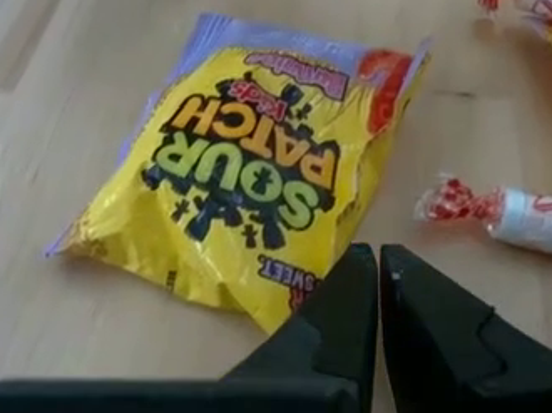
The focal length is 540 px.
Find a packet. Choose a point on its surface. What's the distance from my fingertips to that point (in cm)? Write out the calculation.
Where the fingertips would meet: pixel (379, 267), depth ≈ 11.0 cm
Packet: pixel (230, 206), depth ≈ 10.4 cm
Forward = object depth - fingertip depth = 10.4 - 11.0 = -0.6 cm
Right of the fingertips ≈ -2.9 cm
Down from the fingertips ≈ -1.2 cm
Total distance = sqrt(forward^2 + right^2 + down^2) = sqrt((-0.6)^2 + (-2.9)^2 + (-1.2)^2) = 3.2 cm
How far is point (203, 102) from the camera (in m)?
0.12
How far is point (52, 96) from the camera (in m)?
0.14
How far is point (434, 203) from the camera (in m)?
0.12
